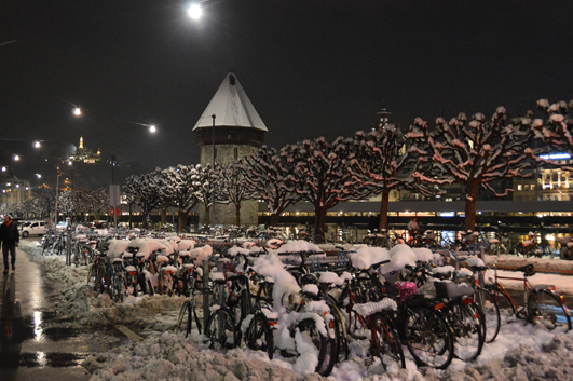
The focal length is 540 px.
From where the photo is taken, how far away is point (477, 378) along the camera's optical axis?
5.88 meters

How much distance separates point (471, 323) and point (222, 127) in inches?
2588

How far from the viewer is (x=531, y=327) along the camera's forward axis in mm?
8055

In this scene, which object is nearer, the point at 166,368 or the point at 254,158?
the point at 166,368

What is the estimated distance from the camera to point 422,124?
92.0 ft

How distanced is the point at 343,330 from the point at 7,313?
24.5 feet

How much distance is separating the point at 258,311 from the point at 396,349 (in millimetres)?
1652

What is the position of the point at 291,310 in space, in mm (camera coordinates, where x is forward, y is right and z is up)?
(6332, 62, -1399)

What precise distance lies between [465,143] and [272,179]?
17.6 m

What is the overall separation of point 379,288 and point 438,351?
5.38ft

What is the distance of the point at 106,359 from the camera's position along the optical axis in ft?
22.7

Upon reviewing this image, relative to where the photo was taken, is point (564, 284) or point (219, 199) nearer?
point (564, 284)

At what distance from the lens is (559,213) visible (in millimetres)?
36438

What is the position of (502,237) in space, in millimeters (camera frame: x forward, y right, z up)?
(24121, 9470, -2087)

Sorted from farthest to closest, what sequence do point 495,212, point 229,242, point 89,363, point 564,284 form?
point 495,212
point 229,242
point 564,284
point 89,363

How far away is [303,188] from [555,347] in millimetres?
32906

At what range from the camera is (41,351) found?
24.7 ft

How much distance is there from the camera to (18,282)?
51.4ft

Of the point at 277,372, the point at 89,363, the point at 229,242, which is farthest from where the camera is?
the point at 229,242

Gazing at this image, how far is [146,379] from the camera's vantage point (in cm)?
575

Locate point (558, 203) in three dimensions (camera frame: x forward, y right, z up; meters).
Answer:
(35.59, 17.54, -0.84)

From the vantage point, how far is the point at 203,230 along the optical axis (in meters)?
45.9

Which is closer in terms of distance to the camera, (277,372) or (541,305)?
(277,372)
